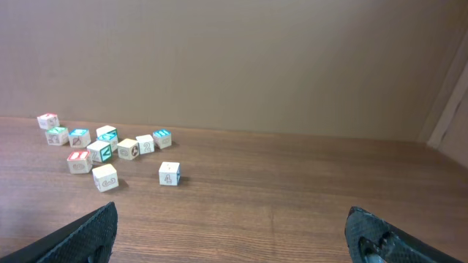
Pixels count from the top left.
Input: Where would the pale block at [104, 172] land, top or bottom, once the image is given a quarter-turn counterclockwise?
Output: bottom
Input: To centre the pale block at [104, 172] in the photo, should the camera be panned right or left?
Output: left
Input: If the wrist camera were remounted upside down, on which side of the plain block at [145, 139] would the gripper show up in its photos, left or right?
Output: left
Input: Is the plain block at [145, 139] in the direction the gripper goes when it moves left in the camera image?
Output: yes
